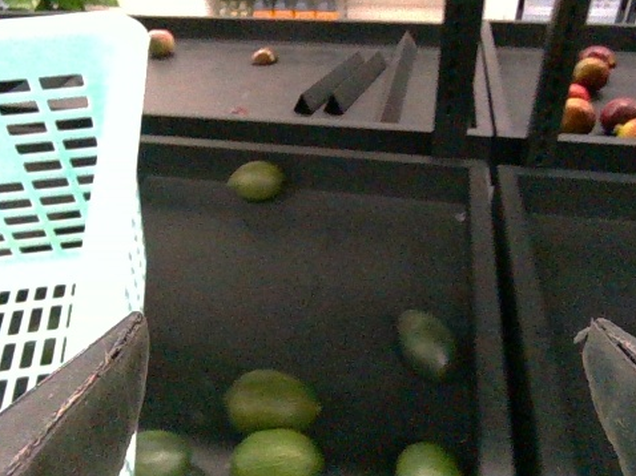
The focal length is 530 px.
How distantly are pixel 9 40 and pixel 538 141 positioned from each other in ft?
2.444

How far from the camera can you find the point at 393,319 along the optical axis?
67.5 centimetres

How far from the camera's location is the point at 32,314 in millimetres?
399

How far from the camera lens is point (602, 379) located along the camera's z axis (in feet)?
0.311

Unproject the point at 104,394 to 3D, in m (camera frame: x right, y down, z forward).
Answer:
(-0.033, 0.024, 0.084)

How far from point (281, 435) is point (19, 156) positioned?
319mm

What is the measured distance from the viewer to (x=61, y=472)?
0.074 metres

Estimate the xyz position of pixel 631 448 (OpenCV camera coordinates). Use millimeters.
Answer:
(51, 35, 87)

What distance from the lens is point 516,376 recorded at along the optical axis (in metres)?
0.520

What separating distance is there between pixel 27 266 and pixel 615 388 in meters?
0.424

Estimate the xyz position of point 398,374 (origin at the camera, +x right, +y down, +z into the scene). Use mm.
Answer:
(91, 153, 600)

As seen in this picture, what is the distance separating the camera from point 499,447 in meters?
0.448

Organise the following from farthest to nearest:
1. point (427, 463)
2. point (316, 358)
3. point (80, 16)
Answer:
point (316, 358) > point (427, 463) > point (80, 16)

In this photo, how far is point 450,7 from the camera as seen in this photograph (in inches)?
27.45

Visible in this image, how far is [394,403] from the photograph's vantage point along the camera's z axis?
566 millimetres

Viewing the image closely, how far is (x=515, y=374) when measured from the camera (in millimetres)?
526

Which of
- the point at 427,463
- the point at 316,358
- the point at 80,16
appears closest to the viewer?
the point at 80,16

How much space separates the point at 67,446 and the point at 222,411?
512 mm

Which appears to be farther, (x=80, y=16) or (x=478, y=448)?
(x=478, y=448)

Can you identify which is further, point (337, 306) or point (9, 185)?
point (337, 306)

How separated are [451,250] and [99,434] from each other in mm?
723

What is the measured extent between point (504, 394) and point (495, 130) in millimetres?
569

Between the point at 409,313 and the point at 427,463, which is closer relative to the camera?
the point at 427,463
